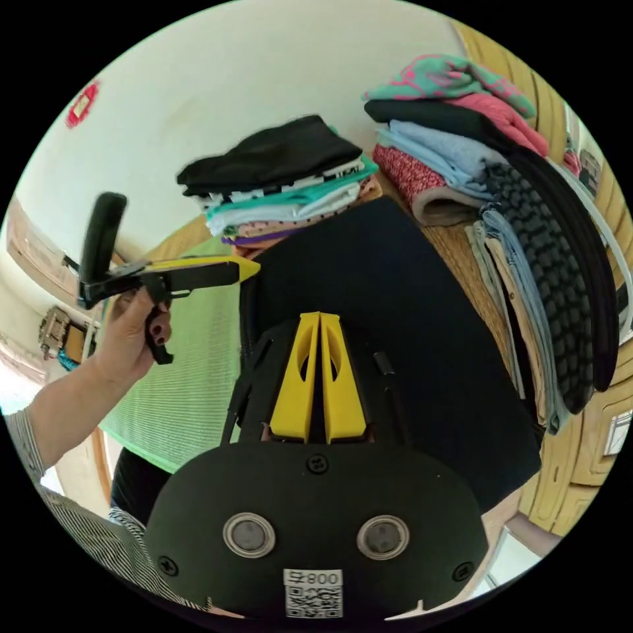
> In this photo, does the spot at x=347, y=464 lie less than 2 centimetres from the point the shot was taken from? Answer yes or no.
No.
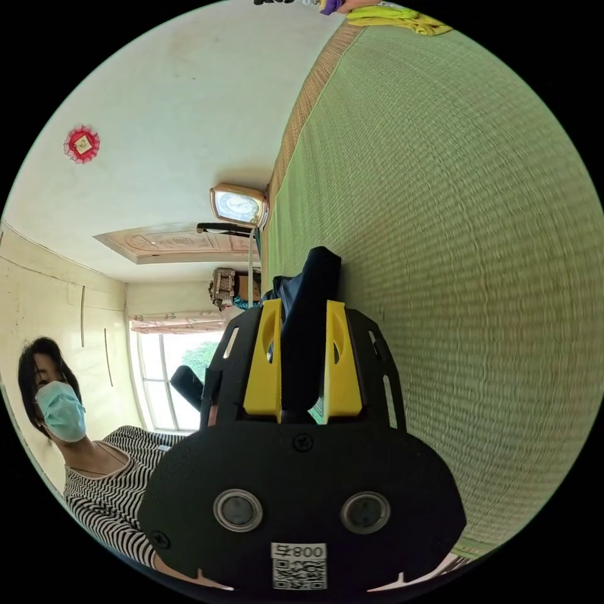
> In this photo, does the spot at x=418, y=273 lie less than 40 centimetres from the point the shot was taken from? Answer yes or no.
Yes.
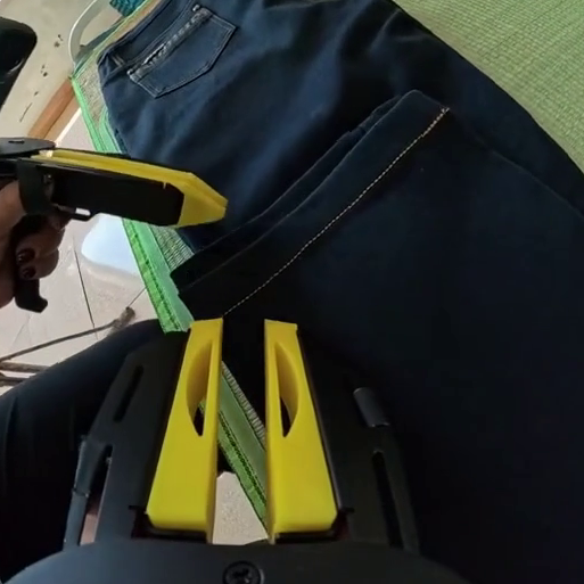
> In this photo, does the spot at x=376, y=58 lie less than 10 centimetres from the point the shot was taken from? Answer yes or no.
No.
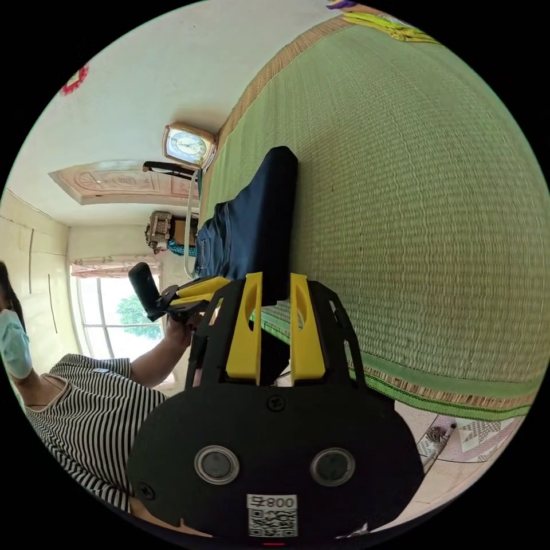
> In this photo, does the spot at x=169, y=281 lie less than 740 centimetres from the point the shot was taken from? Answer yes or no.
Yes.
